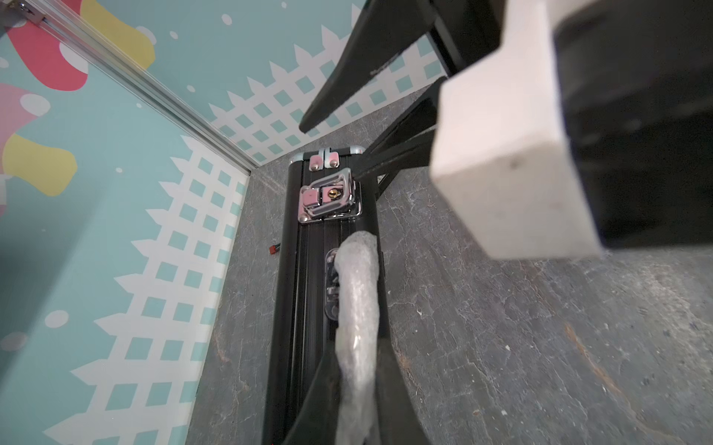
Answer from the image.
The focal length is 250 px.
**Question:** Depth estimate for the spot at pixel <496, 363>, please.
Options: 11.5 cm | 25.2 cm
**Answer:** 25.2 cm

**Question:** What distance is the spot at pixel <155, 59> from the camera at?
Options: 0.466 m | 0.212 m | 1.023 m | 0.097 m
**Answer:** 0.466 m

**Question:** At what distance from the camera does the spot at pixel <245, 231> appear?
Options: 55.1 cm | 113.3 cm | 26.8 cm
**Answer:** 55.1 cm

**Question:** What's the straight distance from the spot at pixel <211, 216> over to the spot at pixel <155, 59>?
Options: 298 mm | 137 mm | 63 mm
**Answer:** 298 mm

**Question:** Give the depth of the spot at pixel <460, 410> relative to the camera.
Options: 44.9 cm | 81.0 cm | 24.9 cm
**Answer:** 24.9 cm

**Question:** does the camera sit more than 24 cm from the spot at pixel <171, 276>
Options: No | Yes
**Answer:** Yes

